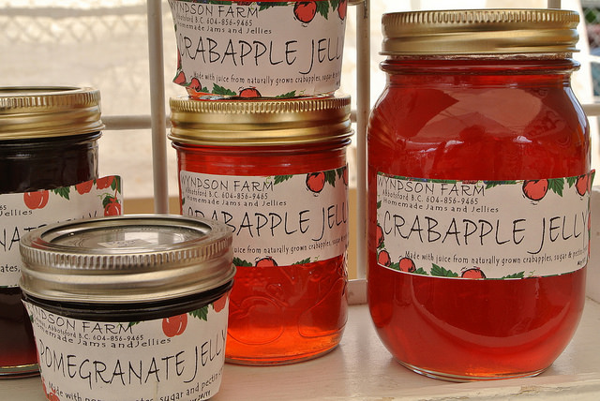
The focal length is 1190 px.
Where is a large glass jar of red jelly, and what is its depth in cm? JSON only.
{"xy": [477, 192], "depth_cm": 41.5}
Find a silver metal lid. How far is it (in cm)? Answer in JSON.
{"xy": [127, 259], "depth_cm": 38.8}
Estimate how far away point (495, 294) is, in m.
0.425
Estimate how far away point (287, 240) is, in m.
0.450
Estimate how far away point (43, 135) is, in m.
0.431
